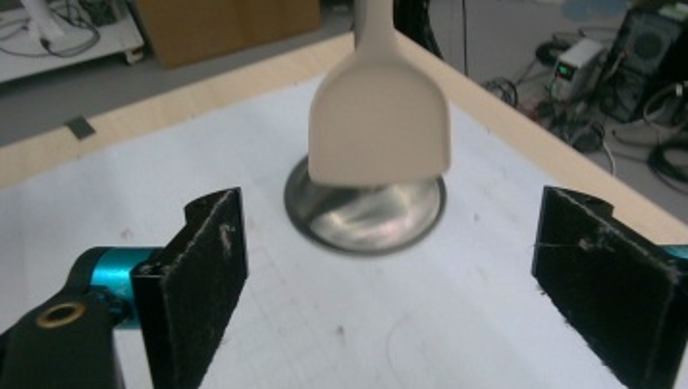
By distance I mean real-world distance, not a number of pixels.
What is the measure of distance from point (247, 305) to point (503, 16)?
2161 mm

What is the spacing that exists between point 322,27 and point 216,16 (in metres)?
0.508

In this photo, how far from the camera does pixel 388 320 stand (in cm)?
30.2

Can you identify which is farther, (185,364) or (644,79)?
(644,79)

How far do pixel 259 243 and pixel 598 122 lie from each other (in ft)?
4.740

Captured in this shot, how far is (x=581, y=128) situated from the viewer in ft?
4.548

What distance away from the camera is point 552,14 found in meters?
2.041

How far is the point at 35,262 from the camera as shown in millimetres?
349

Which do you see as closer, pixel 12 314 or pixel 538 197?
pixel 12 314

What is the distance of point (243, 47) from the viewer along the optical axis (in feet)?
6.192

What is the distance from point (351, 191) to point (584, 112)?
1.381 m

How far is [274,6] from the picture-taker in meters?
1.837

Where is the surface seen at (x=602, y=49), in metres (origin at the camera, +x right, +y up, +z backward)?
(0.927, 0.523, -1.490)

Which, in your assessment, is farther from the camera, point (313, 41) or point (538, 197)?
point (313, 41)

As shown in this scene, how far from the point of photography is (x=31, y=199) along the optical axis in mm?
399

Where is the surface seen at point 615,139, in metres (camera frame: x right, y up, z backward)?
(0.923, 0.187, -1.408)

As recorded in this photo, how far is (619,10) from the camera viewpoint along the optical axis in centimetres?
204.4
